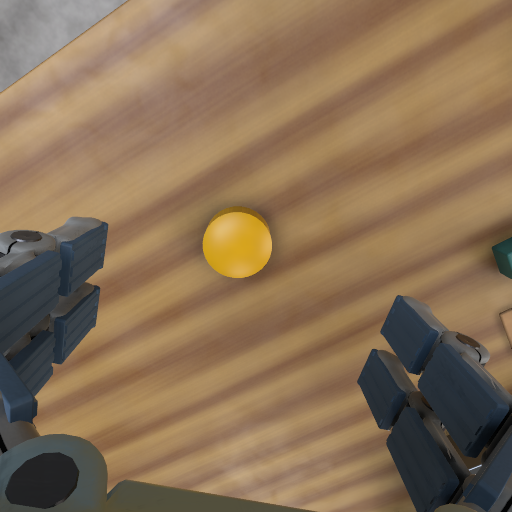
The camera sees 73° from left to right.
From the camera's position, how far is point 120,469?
388 mm

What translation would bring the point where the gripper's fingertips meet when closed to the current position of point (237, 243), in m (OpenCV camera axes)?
(-0.010, -0.033, 0.122)

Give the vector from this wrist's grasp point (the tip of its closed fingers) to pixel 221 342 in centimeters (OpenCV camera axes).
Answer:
(-2.9, 6.1, 18.6)

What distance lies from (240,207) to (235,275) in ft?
0.185

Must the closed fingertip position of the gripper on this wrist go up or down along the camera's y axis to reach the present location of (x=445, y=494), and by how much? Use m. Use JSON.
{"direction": "down", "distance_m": 0.046}

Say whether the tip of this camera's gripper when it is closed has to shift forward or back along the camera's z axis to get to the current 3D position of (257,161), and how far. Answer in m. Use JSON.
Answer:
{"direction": "forward", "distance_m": 0.128}

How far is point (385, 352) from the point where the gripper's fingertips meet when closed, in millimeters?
65

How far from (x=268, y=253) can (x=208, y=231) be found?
5.1cm

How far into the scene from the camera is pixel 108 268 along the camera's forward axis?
30.4 centimetres

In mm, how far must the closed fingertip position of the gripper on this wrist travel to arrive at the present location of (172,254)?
170

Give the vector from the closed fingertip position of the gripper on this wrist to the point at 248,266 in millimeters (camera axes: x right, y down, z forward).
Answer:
(-1, -14, 129)

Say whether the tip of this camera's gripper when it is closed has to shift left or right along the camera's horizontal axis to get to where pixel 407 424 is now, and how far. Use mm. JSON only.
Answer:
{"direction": "right", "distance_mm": 57}

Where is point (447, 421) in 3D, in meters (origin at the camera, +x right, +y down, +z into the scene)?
(0.057, 0.049, 0.102)

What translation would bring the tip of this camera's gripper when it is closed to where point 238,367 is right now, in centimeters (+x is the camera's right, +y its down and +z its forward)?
(-1.3, 8.9, 19.7)

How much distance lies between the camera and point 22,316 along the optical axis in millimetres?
89

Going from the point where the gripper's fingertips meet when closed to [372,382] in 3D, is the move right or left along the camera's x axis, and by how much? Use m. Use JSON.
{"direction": "right", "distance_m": 0.055}

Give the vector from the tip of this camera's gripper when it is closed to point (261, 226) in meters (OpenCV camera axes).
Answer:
(0.009, -0.046, 0.123)

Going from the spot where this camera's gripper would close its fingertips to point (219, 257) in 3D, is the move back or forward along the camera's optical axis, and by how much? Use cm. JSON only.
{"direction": "forward", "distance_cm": 12.6}

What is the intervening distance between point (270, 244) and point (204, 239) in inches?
2.08

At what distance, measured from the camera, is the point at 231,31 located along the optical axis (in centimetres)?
24.4
